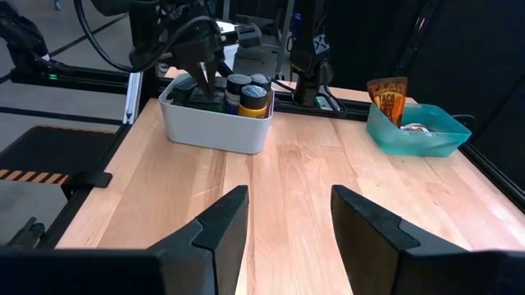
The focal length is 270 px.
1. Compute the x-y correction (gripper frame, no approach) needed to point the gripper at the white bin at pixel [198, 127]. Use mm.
125 millimetres to the left and 69 millimetres down
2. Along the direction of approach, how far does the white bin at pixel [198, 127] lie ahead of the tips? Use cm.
34.0 centimetres
